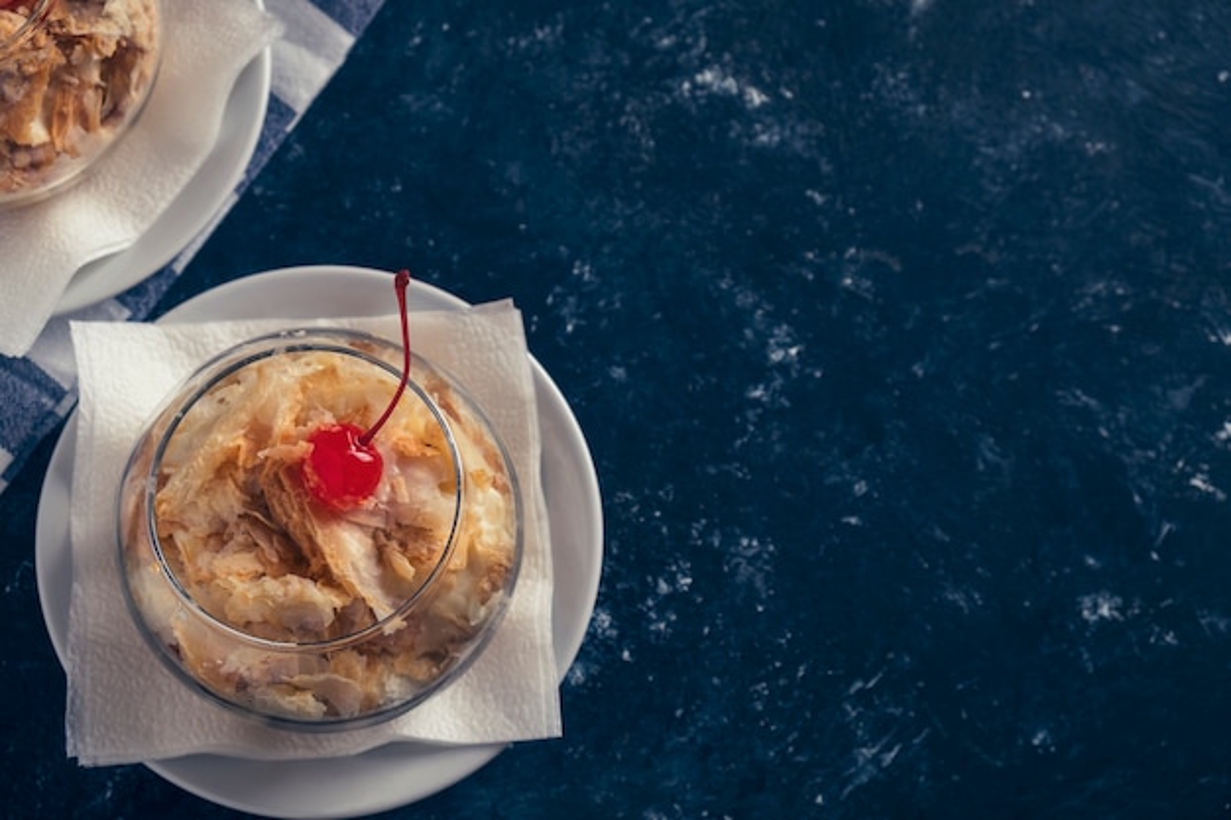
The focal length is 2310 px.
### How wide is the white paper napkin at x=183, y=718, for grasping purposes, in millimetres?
Around 120 millimetres across.

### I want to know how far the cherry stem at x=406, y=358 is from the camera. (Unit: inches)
It's 21.6 inches away.

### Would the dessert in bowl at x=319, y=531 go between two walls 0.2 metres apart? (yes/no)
Yes

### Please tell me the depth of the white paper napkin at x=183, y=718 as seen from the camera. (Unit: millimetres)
Maybe 577 millimetres.

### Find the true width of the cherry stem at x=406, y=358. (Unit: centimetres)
Maybe 0.2 centimetres.

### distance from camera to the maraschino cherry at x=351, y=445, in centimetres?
That's 54.1 centimetres.

